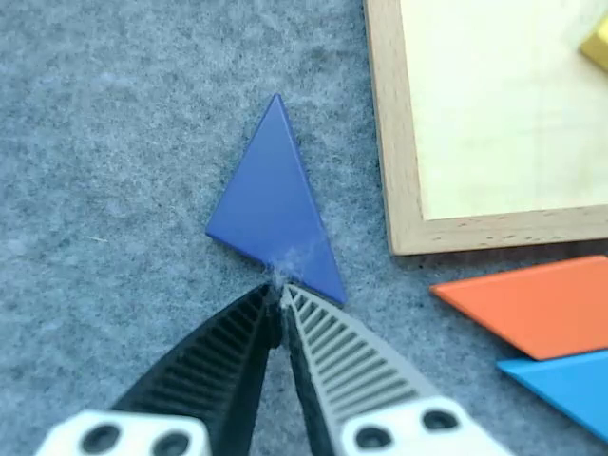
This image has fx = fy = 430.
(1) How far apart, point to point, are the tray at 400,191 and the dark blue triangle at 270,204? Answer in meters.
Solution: It comes to 0.037 m.
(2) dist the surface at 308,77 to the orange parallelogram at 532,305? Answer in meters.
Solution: Around 0.091 m, point to point.
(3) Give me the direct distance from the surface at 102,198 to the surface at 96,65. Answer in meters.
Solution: That's roughly 0.043 m.
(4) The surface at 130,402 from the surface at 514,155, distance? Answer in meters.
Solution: Somewhere around 0.116 m.
